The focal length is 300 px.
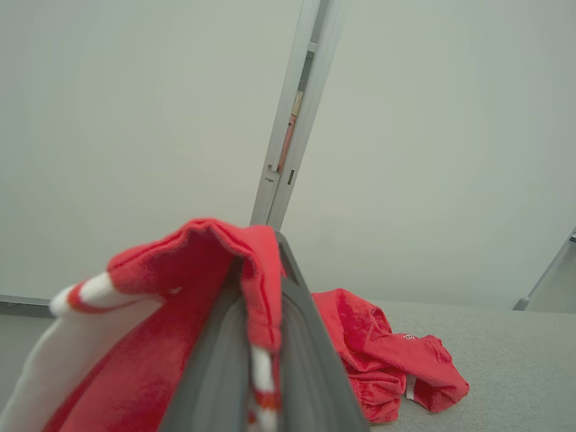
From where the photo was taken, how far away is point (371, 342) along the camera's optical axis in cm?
34.3

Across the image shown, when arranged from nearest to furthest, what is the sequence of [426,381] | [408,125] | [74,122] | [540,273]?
[426,381] < [74,122] < [408,125] < [540,273]

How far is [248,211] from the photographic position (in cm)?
69.5

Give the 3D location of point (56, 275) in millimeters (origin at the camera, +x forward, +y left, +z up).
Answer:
(631, 543, -140)

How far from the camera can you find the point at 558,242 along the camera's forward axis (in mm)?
995

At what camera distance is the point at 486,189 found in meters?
0.84

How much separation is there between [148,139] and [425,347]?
0.58m

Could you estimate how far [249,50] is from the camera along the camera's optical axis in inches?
22.00

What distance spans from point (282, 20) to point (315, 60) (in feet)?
0.32

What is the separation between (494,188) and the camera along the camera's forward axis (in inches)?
33.10

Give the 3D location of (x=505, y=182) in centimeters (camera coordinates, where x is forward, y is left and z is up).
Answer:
(84.1, -57.6, 9.0)

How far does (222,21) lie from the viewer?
52.6cm

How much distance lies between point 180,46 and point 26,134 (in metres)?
0.34

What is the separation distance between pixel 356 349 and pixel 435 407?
0.11 meters

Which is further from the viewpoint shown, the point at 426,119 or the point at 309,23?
the point at 426,119

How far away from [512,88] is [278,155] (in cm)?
56.7

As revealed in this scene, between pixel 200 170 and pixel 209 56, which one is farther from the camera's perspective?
pixel 200 170

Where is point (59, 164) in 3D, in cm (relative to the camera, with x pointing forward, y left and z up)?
(54.2, 46.0, 10.5)

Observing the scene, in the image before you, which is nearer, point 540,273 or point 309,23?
point 309,23

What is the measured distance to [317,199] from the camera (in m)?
0.73

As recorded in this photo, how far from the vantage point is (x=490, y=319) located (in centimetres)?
58.5

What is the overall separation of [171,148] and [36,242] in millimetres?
373

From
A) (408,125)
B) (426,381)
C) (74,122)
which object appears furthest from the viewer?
(408,125)
